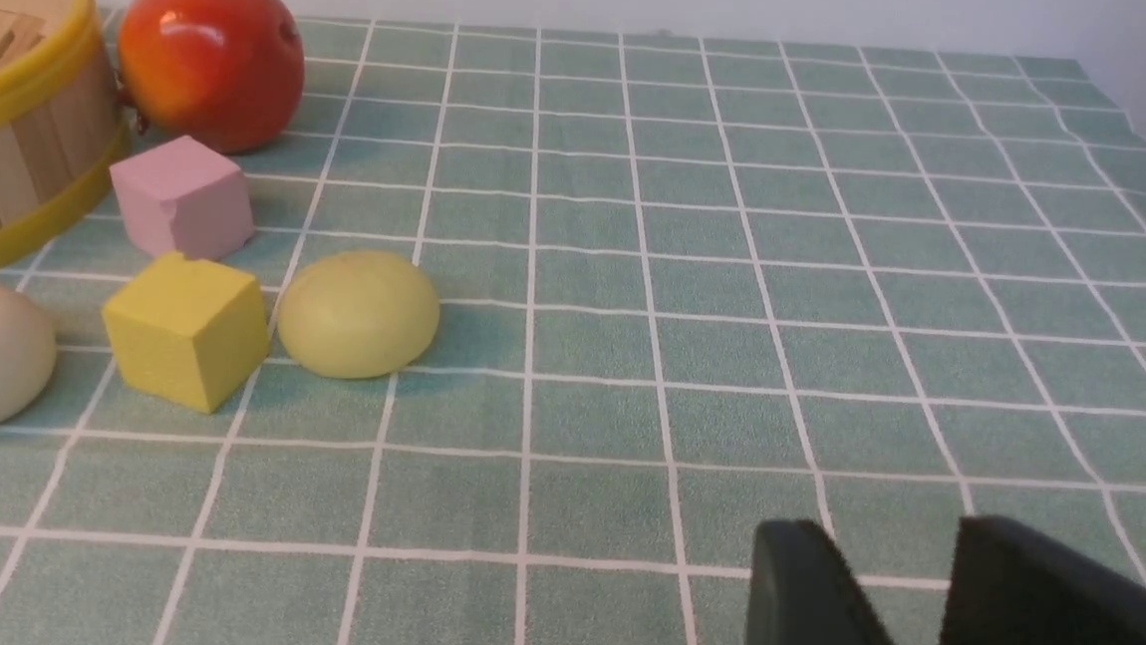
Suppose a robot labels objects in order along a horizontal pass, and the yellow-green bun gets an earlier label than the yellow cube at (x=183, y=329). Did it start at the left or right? Right
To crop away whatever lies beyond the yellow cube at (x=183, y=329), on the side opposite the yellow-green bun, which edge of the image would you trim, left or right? Left
